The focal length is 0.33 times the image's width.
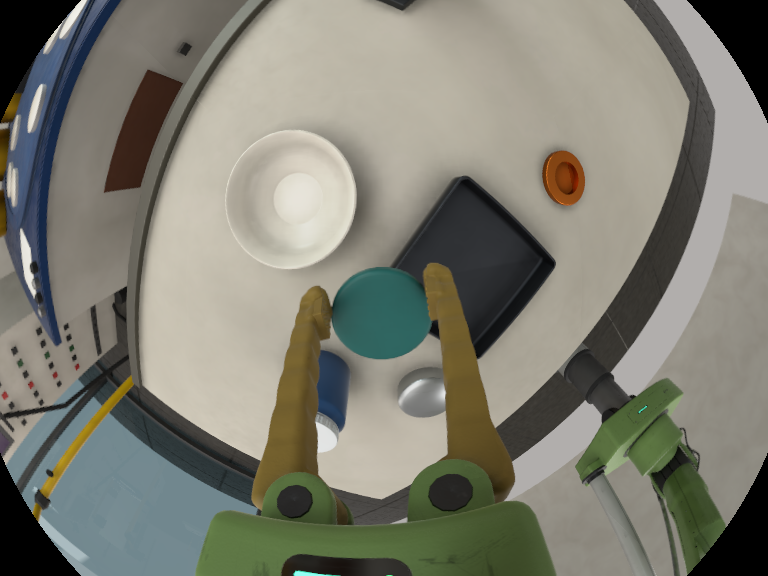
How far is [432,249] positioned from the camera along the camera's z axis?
0.305 meters

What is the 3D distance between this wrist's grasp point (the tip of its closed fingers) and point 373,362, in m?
0.227

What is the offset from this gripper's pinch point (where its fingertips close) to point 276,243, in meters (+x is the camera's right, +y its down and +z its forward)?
(-0.124, -0.056, 0.108)

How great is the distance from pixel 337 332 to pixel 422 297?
66 mm

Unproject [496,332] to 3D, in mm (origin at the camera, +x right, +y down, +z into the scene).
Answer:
(159, 63, 328)

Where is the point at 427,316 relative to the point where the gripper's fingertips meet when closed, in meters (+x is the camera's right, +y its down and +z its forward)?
(0.036, 0.018, 0.003)

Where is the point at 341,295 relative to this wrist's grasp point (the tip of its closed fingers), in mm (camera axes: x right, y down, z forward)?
(-24, 2, -5)

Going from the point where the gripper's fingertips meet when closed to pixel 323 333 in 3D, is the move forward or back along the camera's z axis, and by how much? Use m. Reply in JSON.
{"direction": "back", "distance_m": 0.031}

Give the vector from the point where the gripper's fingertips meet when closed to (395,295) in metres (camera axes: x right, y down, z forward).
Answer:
(0.013, 0.002, -0.004)

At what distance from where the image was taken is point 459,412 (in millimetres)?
61

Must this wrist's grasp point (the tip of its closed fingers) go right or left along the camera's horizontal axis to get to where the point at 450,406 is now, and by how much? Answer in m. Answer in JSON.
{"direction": "right", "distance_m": 0.024}

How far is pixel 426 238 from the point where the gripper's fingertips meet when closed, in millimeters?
153

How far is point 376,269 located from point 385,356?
0.227 ft

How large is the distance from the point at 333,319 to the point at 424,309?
6.5 centimetres

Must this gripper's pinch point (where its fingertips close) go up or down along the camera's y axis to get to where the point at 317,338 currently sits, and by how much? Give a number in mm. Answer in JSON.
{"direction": "down", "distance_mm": 24}

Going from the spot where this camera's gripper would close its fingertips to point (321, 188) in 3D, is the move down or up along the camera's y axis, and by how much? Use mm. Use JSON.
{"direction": "up", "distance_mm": 118}

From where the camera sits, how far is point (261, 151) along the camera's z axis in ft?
0.738

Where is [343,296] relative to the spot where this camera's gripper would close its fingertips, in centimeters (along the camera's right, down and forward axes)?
(-2.2, 0.3, -0.4)

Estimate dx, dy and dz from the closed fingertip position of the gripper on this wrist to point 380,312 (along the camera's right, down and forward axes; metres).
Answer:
(0.003, 0.014, 0.001)

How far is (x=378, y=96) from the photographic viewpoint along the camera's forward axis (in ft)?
0.778
